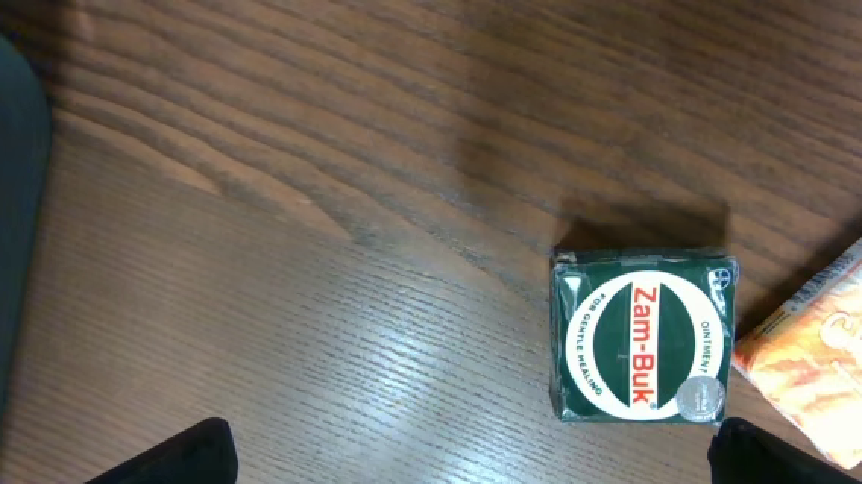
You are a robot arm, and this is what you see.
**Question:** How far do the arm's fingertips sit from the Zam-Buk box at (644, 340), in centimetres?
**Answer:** 10.1 centimeters.

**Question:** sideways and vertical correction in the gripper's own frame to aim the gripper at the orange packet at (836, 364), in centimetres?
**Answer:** Right by 12.7 centimeters, down by 2.9 centimeters.

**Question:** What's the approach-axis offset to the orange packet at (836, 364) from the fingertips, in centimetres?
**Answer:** 6.6 centimeters.

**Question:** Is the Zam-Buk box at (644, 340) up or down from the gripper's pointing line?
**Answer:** Down.

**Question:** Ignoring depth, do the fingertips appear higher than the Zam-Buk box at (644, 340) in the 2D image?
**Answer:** No.

